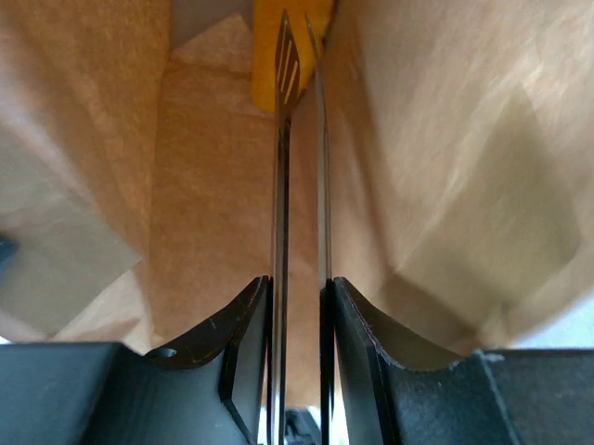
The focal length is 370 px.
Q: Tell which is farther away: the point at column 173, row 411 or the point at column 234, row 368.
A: the point at column 234, row 368
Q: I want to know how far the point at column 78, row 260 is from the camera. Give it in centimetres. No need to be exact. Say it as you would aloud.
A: twelve centimetres
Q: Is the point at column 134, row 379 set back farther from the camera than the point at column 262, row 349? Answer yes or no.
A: no
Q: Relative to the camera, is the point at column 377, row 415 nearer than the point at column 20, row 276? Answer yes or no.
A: yes
